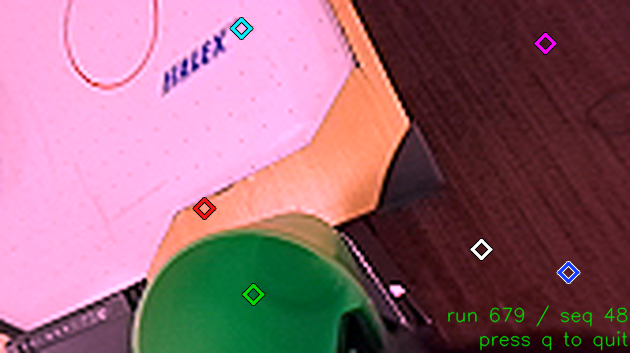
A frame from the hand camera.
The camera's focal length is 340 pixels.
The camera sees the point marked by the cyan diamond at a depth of 29.5 cm.
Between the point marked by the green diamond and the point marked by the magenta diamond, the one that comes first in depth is the point marked by the green diamond.
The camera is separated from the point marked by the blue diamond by 83.2 cm.
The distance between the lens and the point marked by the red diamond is 30.8 cm.
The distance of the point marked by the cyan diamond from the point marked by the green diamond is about 22.6 cm.
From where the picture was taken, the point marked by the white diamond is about 89.0 cm away.
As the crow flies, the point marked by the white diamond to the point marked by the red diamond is 81.2 cm.
